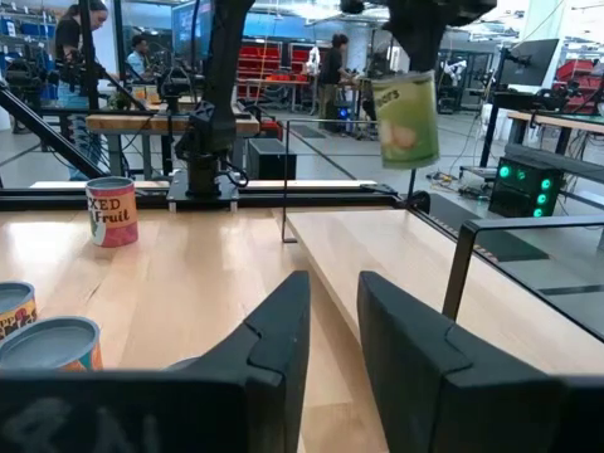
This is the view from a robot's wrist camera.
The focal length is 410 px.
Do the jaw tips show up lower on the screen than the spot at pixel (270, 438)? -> No.
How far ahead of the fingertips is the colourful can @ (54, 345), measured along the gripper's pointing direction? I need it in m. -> Roughly 0.143 m.
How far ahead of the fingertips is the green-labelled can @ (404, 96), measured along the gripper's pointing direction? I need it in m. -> Roughly 0.380 m.
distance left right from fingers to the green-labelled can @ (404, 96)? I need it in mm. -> 110 mm to the right.
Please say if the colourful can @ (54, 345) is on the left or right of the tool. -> Left.
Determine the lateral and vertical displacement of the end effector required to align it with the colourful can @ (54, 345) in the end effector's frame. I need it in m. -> 0.183 m to the left / 0.125 m down.
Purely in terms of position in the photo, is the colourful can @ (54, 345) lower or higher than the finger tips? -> Lower.
